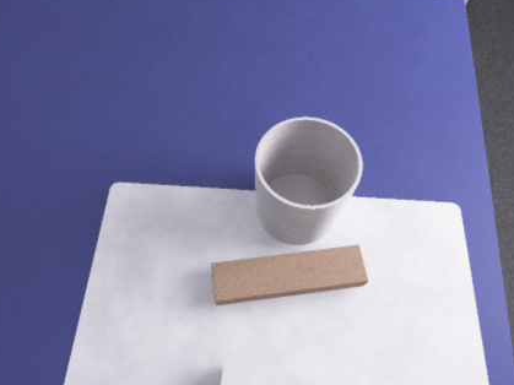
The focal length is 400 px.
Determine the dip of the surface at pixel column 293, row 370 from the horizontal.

roughly 0°

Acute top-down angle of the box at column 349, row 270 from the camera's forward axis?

roughly 79°

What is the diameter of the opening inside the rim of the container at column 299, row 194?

roughly 10.4 cm

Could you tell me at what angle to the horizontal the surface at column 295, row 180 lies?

roughly 1°

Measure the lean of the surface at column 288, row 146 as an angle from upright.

roughly 2°

